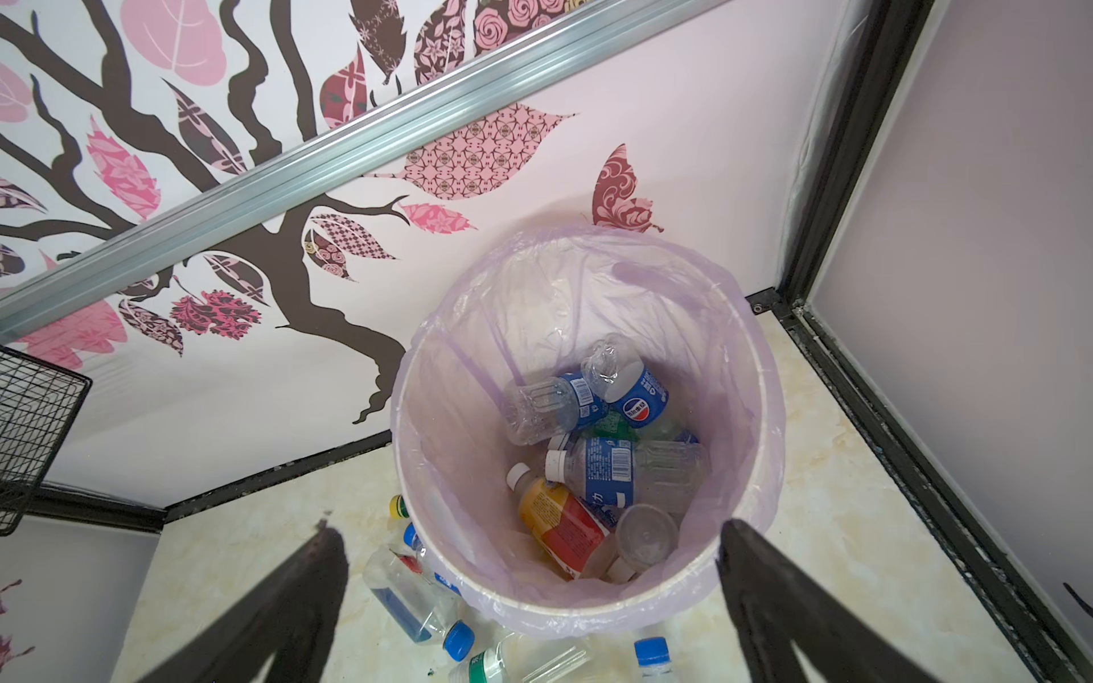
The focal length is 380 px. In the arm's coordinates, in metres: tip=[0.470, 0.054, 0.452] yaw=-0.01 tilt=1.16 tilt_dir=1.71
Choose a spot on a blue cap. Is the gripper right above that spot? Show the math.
Blue cap: pixel (650, 648)
Spot straight below the gripper: (610, 595)
Error right in the image ≈ -0.001 m
Error up in the image ≈ -0.021 m
Image right, in the arm's axes = (cos(yaw), sin(yaw)) = (cos(-0.01), sin(-0.01)) = (1.000, -0.010)
Image up, in the arm's axes = (-sin(yaw), cos(yaw)) = (0.010, 1.000)
Move = error right × image right + error up × image up = -0.001 × (1.000, -0.010) + (-0.021) × (0.010, 1.000) = (-0.001, -0.021) m
New position = tip + move = (0.470, 0.054) + (-0.001, -0.021) = (0.469, 0.033) m
Length of the move = √((-0.001)² + (-0.021)²) = 0.021 m
Lined up (within 0.02 m)? 0.021 ≥ 0.02, so no
